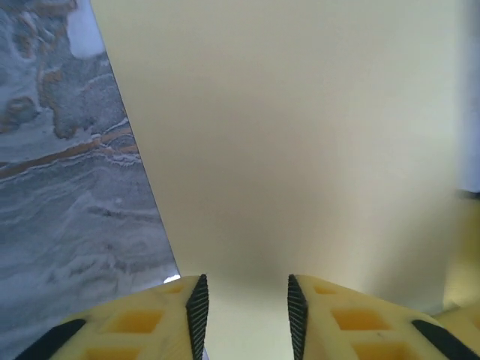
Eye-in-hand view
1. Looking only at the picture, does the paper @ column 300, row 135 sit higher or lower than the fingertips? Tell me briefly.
In the picture, the paper @ column 300, row 135 appears higher than the fingertips.
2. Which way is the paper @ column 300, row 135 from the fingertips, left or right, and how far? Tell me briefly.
Best guess: 2.4 cm right.
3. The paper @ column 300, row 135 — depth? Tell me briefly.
Its depth is about 13.6 cm.
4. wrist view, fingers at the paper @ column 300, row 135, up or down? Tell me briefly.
The answer is up.
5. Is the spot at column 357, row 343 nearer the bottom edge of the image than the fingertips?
Yes.
